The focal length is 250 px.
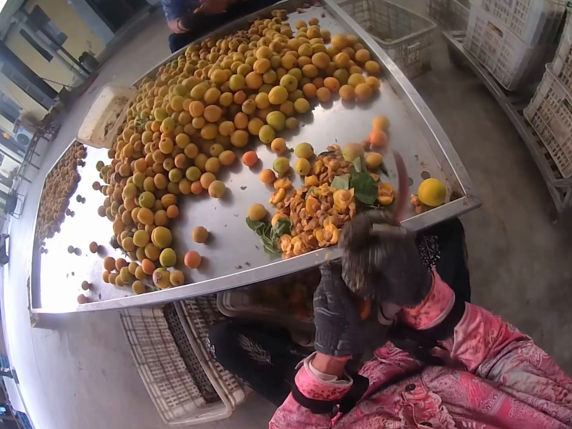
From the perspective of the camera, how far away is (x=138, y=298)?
0.486m

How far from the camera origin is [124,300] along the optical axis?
0.503 metres

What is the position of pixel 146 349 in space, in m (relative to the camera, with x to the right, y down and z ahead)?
(-0.528, 0.507, 0.710)

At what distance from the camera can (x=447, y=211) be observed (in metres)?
0.351

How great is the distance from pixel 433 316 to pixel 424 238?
0.657 feet

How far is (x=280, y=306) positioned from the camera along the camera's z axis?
0.728 m

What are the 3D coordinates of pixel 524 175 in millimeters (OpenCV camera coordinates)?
(884, -133, 581)

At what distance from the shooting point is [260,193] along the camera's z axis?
537 mm

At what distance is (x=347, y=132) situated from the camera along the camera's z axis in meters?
0.518

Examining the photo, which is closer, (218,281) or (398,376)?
(398,376)

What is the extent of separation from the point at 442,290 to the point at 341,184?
0.868 feet

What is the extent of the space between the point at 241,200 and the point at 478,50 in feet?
3.615

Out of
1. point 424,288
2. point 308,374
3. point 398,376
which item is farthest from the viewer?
point 398,376

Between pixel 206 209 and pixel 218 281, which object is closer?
pixel 218 281

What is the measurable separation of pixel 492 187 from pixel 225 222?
905 millimetres

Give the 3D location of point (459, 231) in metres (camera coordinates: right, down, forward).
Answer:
(0.319, 0.035, 0.374)

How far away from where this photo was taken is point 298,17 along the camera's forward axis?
2.407 feet

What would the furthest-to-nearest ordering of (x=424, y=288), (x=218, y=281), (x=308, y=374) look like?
(x=218, y=281) → (x=308, y=374) → (x=424, y=288)

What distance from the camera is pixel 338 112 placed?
54.9 cm

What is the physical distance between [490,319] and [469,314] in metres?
0.041

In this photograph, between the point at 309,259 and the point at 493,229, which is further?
the point at 493,229

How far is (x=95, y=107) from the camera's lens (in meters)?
0.811

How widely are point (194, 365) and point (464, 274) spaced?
1000 millimetres
